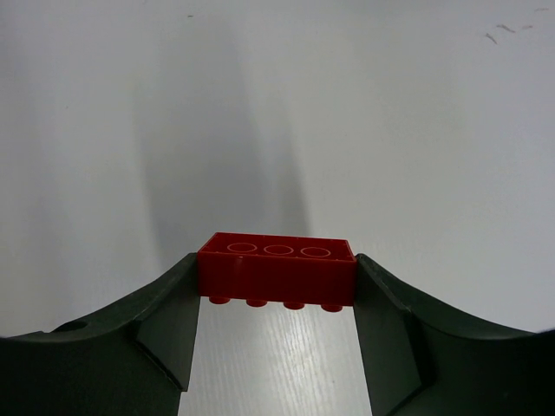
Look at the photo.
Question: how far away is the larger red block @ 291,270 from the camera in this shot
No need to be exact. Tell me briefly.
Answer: Somewhere near 5 in.

